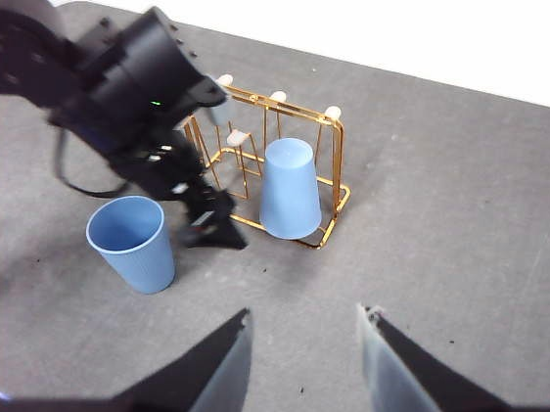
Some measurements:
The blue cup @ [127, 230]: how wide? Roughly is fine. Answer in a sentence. The blue cup @ [127, 230] measures 8 cm across.
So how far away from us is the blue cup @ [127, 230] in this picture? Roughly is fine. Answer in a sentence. Along the camera's viewing axis, the blue cup @ [127, 230] is 54 cm out.
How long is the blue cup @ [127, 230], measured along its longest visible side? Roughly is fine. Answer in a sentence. Physically, the blue cup @ [127, 230] is about 12 cm in length.
